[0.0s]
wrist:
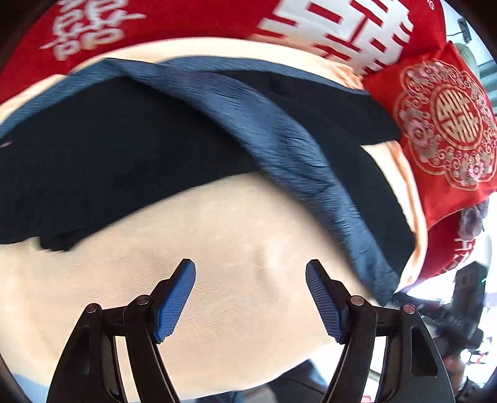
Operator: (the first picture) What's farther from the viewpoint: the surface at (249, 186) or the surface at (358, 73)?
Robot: the surface at (358, 73)
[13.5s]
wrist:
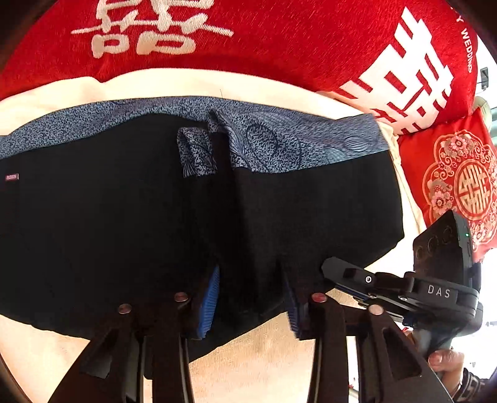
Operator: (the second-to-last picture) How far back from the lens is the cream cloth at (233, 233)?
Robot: 16.0 centimeters
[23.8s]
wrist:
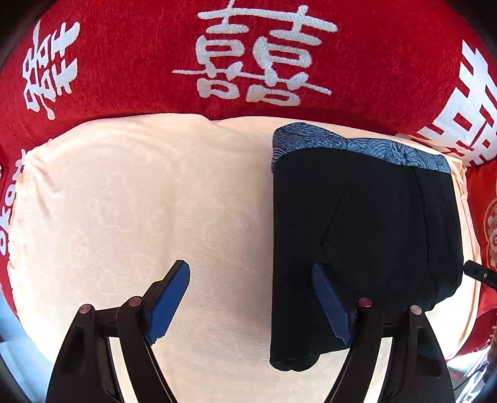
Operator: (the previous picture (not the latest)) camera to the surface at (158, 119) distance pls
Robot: 13.3 centimeters
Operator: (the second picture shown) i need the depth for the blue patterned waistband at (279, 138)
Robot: 14.4 centimeters
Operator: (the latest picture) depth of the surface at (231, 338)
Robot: 17.0 centimeters
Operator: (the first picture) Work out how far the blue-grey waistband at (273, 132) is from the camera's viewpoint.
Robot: 16.0 centimeters
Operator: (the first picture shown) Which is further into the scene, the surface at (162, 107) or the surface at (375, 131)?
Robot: the surface at (375, 131)
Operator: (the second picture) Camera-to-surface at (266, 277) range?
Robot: 11.8 centimeters
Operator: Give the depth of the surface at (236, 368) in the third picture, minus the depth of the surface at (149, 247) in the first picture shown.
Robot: 2.3 centimeters
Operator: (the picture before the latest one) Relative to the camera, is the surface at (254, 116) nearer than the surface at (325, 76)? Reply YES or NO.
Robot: YES
